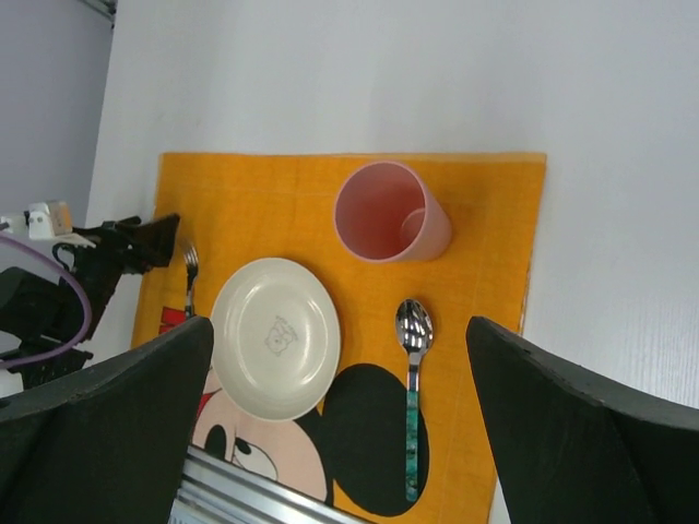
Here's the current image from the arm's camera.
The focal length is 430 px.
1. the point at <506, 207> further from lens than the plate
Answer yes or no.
No
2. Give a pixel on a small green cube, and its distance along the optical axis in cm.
Not found
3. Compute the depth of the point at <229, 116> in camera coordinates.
62.5 cm
